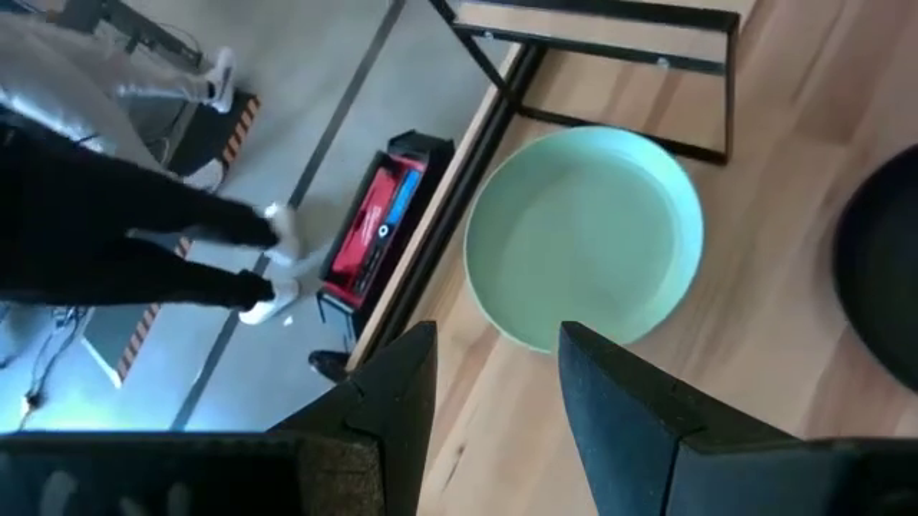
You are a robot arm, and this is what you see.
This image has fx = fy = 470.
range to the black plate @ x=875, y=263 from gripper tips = 332 mm
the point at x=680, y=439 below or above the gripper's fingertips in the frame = below
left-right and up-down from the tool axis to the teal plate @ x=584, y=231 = 98 mm to the right / 61 mm down
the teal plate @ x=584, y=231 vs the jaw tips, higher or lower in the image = higher
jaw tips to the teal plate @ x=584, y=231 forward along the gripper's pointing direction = 304 mm
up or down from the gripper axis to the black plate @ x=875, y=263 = down
